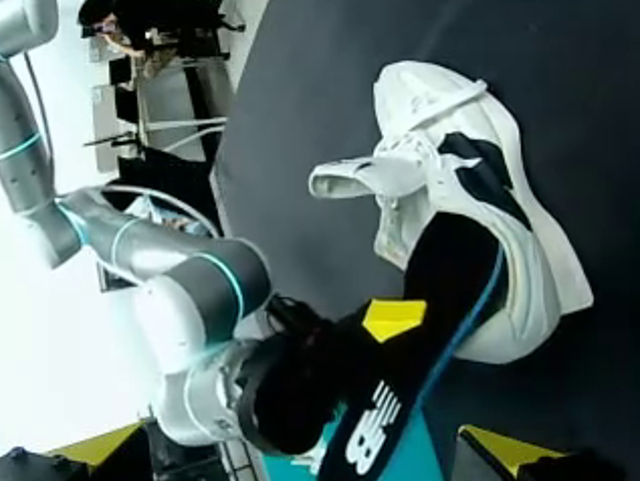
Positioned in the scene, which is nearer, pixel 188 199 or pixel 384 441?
pixel 384 441

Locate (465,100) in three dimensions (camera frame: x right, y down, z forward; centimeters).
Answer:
(12.0, -11.7, 32.5)

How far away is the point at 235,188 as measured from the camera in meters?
1.04

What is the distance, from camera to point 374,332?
28.3 cm

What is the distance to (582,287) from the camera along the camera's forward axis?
280 mm

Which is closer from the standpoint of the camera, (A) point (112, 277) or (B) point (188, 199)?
(B) point (188, 199)

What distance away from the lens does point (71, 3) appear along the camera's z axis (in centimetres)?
394.8

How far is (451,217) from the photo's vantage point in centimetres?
29.7

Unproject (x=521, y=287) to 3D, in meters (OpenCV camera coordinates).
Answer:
(0.136, 0.030, 0.264)

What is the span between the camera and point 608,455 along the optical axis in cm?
26.4

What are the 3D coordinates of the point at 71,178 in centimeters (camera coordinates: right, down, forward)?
(-215.9, -57.7, 326.3)

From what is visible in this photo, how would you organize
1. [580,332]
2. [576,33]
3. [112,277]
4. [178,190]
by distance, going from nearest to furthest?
[576,33]
[580,332]
[178,190]
[112,277]

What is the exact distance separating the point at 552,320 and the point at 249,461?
3208 millimetres

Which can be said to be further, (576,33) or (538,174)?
(538,174)

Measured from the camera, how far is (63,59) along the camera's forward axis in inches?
143.69

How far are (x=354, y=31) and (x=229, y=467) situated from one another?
265.7 cm

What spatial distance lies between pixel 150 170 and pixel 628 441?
232.1 centimetres

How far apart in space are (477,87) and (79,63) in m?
4.64

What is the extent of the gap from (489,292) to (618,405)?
0.15 m

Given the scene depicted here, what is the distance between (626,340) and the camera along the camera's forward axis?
25.4 cm

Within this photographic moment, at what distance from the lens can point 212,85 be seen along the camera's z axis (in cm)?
377.2

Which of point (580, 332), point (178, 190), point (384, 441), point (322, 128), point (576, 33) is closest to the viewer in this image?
point (384, 441)

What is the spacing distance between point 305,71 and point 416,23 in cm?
25.9
